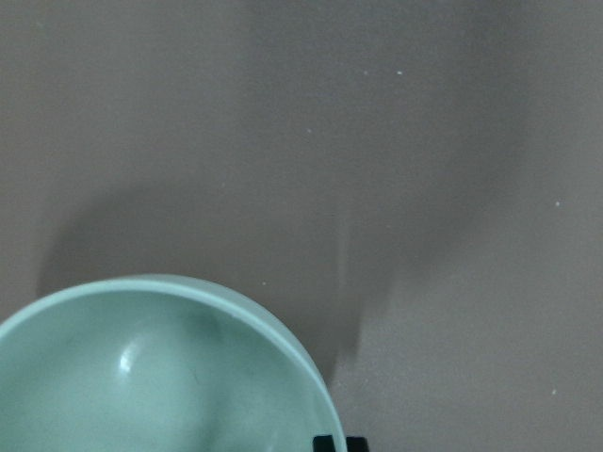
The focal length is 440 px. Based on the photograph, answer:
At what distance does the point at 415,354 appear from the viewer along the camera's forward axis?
0.190 m

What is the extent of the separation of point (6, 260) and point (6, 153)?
0.151ft

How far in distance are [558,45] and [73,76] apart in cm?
18.6

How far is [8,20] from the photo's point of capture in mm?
166

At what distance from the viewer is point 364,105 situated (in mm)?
169

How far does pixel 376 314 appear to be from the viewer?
0.187m

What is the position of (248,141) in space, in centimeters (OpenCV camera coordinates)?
(-2.2, -3.3, 17.3)

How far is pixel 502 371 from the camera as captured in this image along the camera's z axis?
0.191 meters

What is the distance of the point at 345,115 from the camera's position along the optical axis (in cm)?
17.0

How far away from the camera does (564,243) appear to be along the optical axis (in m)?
0.178

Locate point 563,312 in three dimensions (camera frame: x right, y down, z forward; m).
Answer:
(0.111, 0.037, 0.184)

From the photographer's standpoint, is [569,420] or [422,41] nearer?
[422,41]

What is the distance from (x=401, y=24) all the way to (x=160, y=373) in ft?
0.568

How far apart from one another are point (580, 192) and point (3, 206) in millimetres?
237

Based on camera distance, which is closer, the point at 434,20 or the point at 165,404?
the point at 434,20

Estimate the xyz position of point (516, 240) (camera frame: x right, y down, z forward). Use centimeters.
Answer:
(8.8, 0.7, 17.9)

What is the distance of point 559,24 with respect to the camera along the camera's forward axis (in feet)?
0.529

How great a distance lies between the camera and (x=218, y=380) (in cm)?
19.0

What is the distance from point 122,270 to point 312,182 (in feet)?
0.293

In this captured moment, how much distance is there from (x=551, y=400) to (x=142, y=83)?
0.721ft
